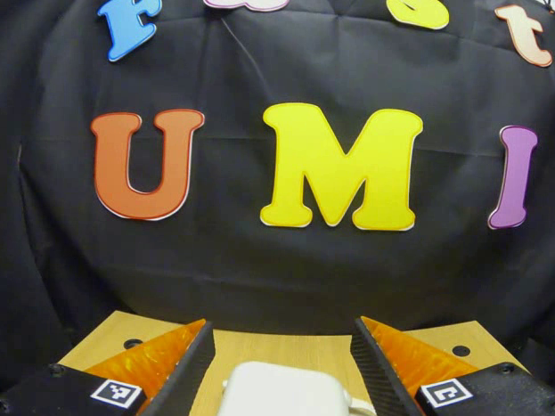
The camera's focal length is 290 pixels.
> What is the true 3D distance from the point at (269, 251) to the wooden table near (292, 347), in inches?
Approximately 11.2 inches
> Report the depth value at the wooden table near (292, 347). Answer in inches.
Approximately 24.2 inches
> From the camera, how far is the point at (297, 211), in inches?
Approximately 23.3 inches
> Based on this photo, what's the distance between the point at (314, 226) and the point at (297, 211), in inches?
Approximately 2.1 inches
